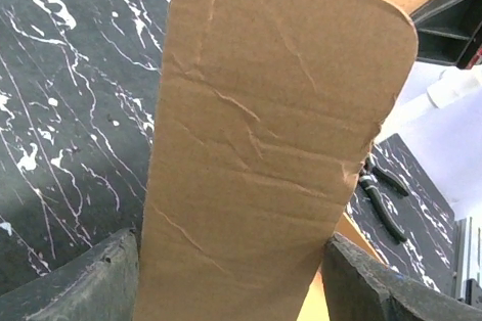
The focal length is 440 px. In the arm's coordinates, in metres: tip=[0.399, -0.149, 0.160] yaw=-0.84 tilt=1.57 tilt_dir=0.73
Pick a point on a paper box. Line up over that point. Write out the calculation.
Paper box: pixel (291, 45)
Where the gripper would land: (229, 237)
Offset right in the picture ≈ -0.032 m (measured in the arm's xy plane; from this camera angle, the point appears right of the landing spot)
Offset up in the picture ≈ 0.012 m
Picture right, in the arm's axes = (cos(yaw), sin(yaw)) = (cos(-0.84), sin(-0.84)) = (0.667, -0.745)
Picture up, in the arm's axes = (-sin(yaw), cos(yaw)) = (0.745, 0.667)
Move = offset right × picture right + offset up × picture up = -0.032 × (0.667, -0.745) + 0.012 × (0.745, 0.667) = (-0.012, 0.032) m
Target = tip + move = (0.399, -0.149) + (-0.012, 0.032) = (0.387, -0.117) m
Length of the move = √((-0.012)² + 0.032²) = 0.034 m
Lined up before moving (within 0.02 m)? 0.034 ≥ 0.02, so no
